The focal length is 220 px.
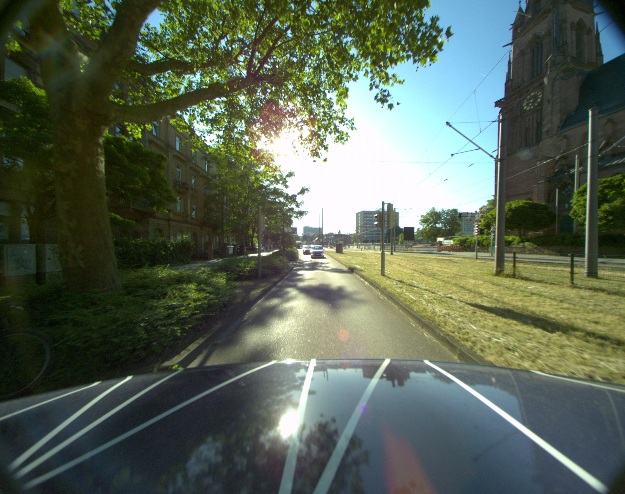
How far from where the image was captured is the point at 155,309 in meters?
3.57

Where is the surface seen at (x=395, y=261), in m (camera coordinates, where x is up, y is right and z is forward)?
(-1.01, 6.69, 18.02)

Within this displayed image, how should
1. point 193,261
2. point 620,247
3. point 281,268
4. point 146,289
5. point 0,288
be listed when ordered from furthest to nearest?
1. point 620,247
2. point 193,261
3. point 281,268
4. point 0,288
5. point 146,289

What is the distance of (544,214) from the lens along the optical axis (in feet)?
93.3

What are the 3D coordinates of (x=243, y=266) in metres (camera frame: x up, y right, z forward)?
(-0.82, -3.41, 10.59)

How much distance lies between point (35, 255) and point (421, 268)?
17.1 meters

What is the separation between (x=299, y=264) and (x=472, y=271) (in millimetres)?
12117

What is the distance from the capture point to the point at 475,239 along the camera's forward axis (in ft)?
131

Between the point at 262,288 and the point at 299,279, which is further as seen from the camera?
the point at 299,279

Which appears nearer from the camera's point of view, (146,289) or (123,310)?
(123,310)

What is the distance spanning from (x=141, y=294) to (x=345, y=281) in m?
6.90

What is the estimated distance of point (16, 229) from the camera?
11666 millimetres

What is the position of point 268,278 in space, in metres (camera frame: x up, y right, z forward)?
(-1.35, -2.13, 10.25)

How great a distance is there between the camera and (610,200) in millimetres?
20478

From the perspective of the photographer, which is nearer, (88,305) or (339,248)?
(88,305)

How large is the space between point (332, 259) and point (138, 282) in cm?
1725

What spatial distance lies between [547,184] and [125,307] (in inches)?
2115

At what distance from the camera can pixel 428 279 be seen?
9.44m

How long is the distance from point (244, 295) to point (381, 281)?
5.12m

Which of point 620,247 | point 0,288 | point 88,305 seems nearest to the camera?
point 88,305

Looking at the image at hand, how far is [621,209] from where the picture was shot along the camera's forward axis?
758 inches

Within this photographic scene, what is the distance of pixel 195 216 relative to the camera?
1178 inches

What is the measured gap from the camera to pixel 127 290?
446cm
